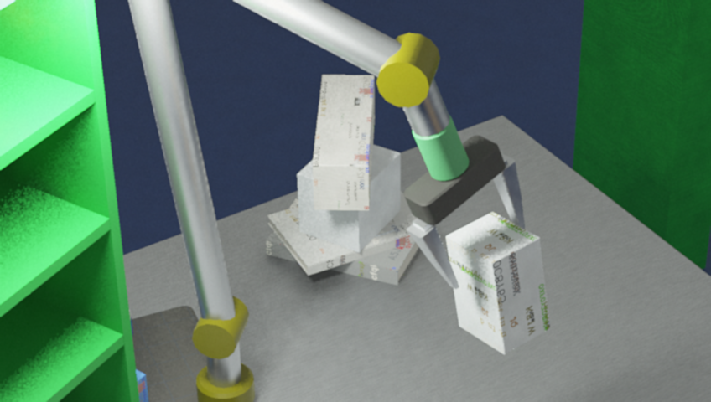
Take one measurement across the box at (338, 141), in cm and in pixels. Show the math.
Real size ~ 7.2 cm
Opposite edges: (315, 140), (373, 144)
Apparent size = sqrt((373 - 315)**2 + (144 - 140)**2) = 58 px
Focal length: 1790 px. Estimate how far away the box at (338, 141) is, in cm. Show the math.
Distance = focal length * real size / apparent size = 1790 * 7.2 / 58 = 222.2 cm
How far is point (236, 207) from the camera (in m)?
3.644
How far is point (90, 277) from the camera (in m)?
1.947
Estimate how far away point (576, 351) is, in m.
2.201
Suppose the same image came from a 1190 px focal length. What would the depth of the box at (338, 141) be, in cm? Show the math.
Distance = focal length * real size / apparent size = 1190 * 7.2 / 58 = 147.7 cm
